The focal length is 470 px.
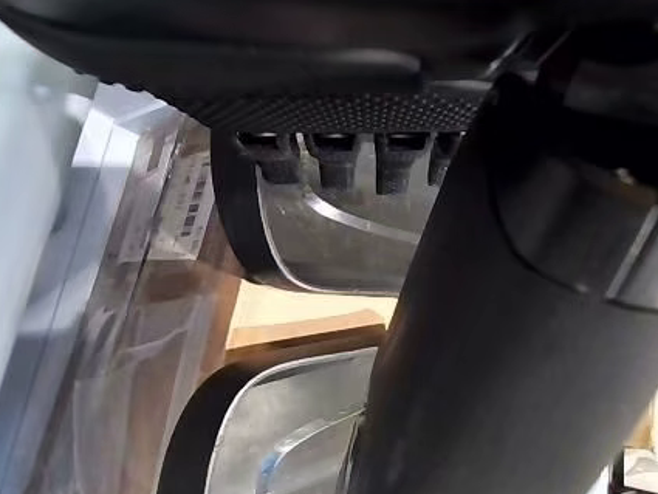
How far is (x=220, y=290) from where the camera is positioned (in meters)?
0.256

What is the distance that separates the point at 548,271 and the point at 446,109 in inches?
1.30

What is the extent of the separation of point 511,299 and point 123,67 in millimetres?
59

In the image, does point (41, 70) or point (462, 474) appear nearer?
point (462, 474)

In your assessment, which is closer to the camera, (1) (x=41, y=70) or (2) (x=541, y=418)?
(2) (x=541, y=418)

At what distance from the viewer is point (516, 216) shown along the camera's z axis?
5.6 centimetres

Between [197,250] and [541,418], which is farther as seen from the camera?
[197,250]

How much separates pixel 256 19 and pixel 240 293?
0.205 metres

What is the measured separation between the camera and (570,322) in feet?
0.189

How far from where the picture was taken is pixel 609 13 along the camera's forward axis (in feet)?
0.147

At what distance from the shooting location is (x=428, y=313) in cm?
7.0

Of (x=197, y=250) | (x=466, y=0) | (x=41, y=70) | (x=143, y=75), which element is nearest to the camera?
(x=466, y=0)

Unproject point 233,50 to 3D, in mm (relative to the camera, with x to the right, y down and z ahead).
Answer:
(-11, -24, 57)

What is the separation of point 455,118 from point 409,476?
0.198 ft

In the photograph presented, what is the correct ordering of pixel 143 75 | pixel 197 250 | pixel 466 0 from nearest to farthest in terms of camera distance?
pixel 466 0 → pixel 143 75 → pixel 197 250

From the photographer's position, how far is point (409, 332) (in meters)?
0.074

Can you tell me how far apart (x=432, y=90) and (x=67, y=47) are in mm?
48

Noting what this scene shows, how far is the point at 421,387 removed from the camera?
0.073 m

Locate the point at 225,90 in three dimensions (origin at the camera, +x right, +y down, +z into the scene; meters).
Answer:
(-0.015, -0.022, 0.068)

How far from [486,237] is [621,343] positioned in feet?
0.071

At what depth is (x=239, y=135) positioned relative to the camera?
11.2 centimetres

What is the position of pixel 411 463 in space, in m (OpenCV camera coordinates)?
(0.014, 0.035, 0.078)

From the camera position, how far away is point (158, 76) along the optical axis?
0.065 metres
